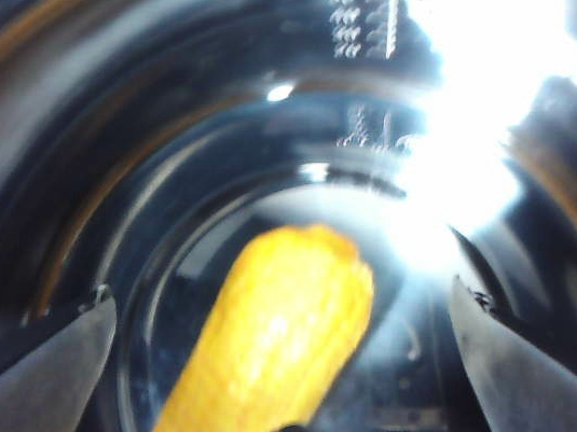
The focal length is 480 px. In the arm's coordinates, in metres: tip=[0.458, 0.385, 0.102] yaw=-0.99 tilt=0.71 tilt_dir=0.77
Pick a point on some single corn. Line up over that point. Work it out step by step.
Single corn: at (273, 349)
Where the gripper would land: (286, 300)
Gap right in the image ≈ -0.002 m
Gap up in the image ≈ -0.013 m
Image right, in the arm's axes = (cos(yaw), sin(yaw)) = (cos(-0.99), sin(-0.99)) = (0.549, -0.836)
Image up, in the arm's axes = (-sin(yaw), cos(yaw)) = (0.836, 0.549)
Move = gap right * image right + gap up * image up = -0.002 * (0.549, -0.836) + (-0.013) * (0.836, 0.549) = (-0.012, -0.005) m
New position = tip + move = (0.458, 0.385) + (-0.012, -0.005) = (0.446, 0.380) m
Distance to move = sqrt((-0.012)^2 + (-0.005)^2) = 0.013 m
Lined up already (within 0.02 m)? 0.013 < 0.02, so yes
